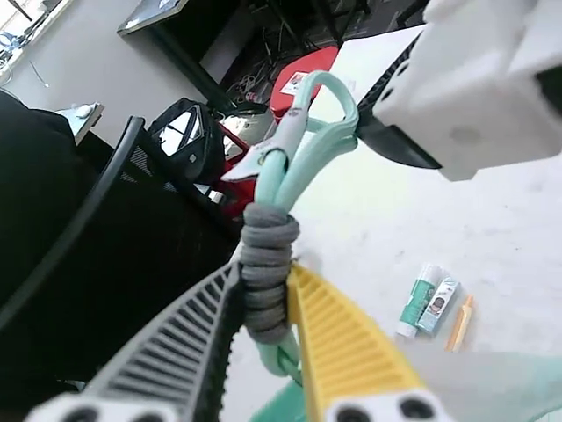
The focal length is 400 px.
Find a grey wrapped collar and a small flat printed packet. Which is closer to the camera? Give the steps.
Grey wrapped collar: at (266, 256), depth ≈ 12.2 cm
Small flat printed packet: at (436, 305), depth ≈ 39.0 cm
Comparison: 12.2 < 39.0
Closer to the camera: grey wrapped collar
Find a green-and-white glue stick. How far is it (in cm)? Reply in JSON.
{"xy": [418, 300], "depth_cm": 40.1}
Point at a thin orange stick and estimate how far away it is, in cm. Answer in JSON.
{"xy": [460, 323], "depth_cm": 38.4}
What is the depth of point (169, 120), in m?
1.621
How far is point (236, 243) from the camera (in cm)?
90.9
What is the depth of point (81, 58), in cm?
203.1
